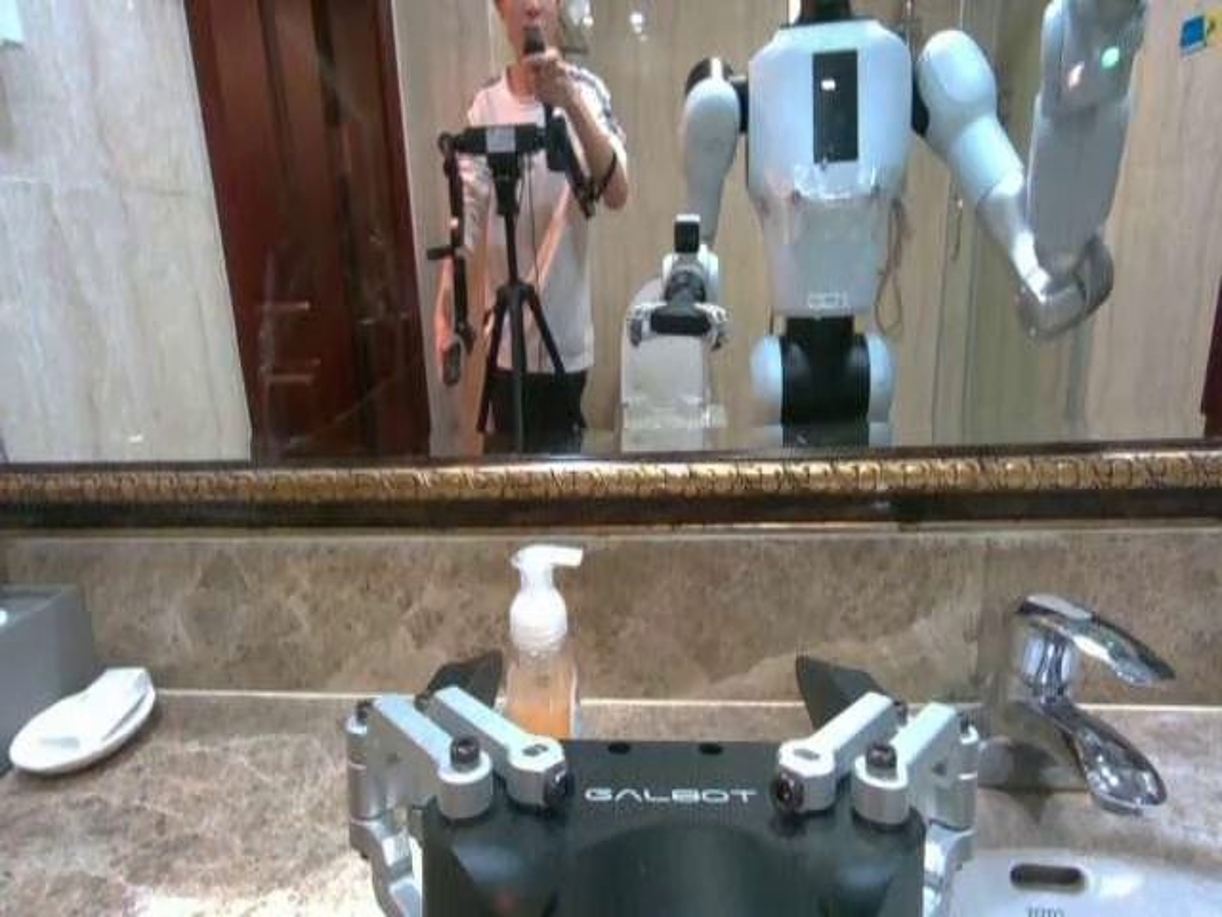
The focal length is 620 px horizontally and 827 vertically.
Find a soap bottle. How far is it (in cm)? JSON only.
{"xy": [541, 682], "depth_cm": 44.3}
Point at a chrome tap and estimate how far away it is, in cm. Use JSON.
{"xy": [1045, 744], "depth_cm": 42.5}
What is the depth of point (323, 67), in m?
1.719
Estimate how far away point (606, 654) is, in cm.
56.2
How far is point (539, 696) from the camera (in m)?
0.443
